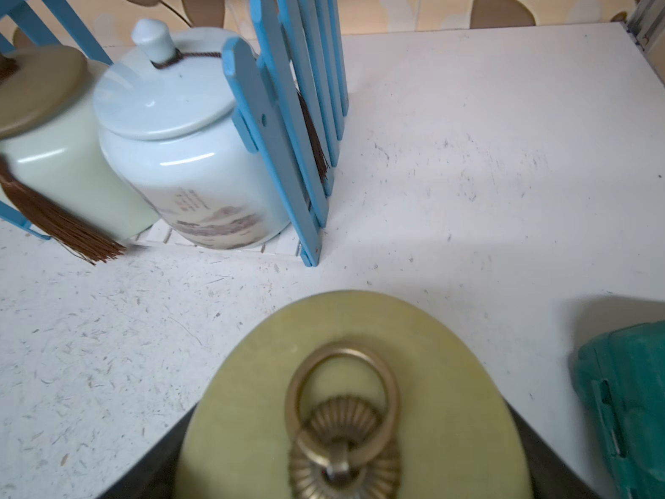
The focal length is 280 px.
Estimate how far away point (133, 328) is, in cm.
24.2
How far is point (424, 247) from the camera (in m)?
0.256
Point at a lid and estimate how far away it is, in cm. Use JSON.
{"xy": [150, 103], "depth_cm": 15.2}
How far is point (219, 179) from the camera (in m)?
0.168
